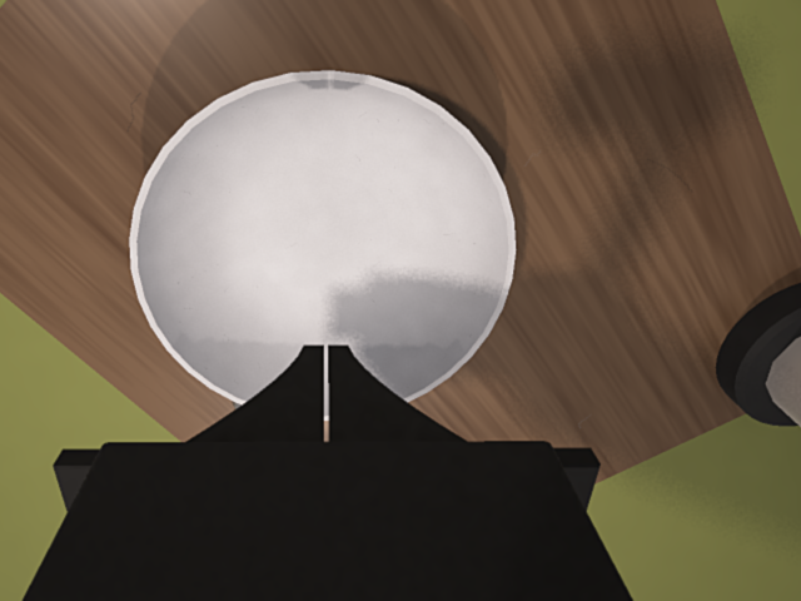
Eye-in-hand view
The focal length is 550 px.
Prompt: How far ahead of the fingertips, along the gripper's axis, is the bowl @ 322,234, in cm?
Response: 11.0 cm

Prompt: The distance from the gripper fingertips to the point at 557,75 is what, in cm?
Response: 16.9 cm

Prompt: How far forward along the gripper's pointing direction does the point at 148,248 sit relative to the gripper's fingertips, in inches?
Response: 3.0 in

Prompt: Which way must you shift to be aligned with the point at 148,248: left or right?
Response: Left

